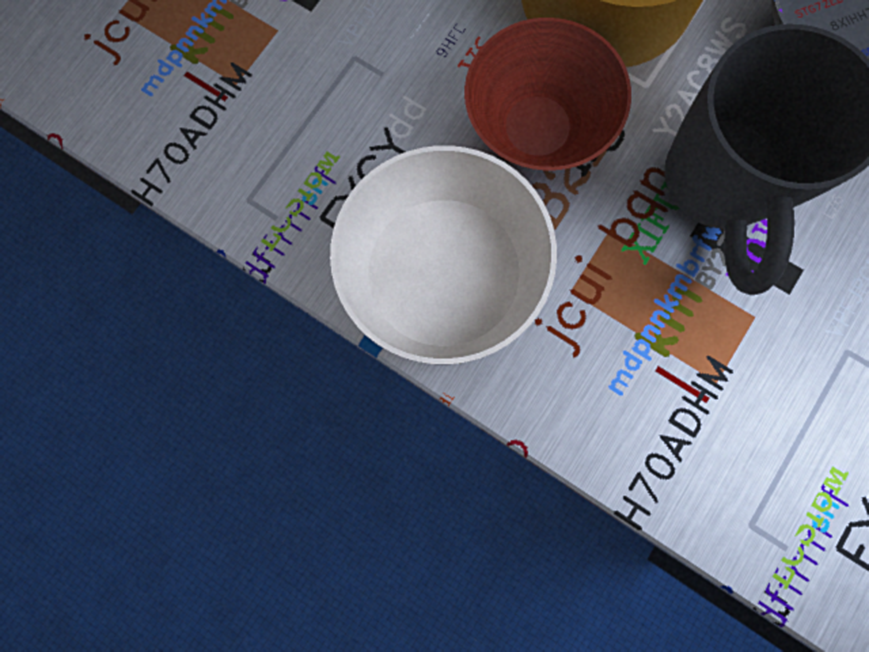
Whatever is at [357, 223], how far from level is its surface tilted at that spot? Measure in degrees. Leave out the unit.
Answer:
74
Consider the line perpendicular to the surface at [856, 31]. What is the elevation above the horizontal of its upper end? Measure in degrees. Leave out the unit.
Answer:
90
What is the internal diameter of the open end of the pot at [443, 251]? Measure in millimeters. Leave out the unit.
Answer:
97
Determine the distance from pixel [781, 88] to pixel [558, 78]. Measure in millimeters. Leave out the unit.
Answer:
106
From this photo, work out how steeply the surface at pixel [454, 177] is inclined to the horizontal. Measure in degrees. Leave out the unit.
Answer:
71
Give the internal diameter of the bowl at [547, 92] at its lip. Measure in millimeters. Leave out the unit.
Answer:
77
